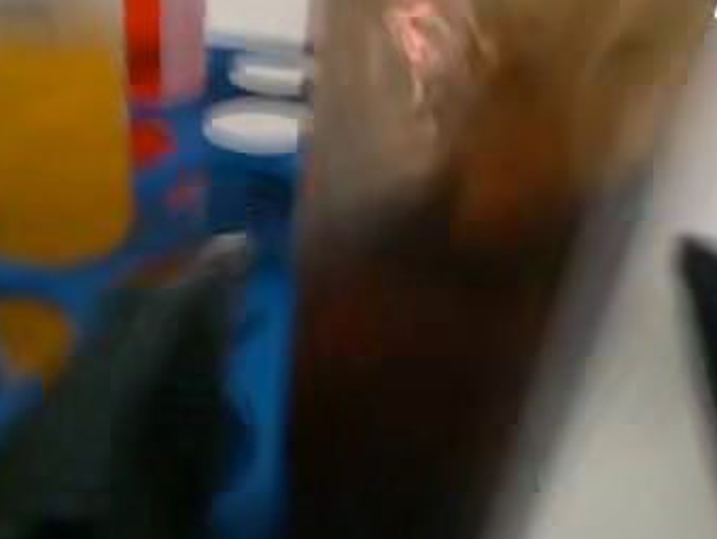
Prompt: Which one is closer to the lens, the spot at (7, 151) or the spot at (204, 189), in this image?
Response: spot at (7, 151)

Prompt: Of the spot at (223, 272) and the spot at (170, 160), which lies nearer to the camera?
Response: spot at (223, 272)

Prompt: How far back from the spot at (88, 7) is the spot at (126, 215) along the optical axis, in cm?
Response: 3.3

Prompt: How far into the scene is the spot at (22, 73), counting from the camera, in cm?
Response: 14.5

Prompt: In three-dimensional space, how far apart are the spot at (7, 151) and the spot at (204, 189), in cm?
Response: 6.1

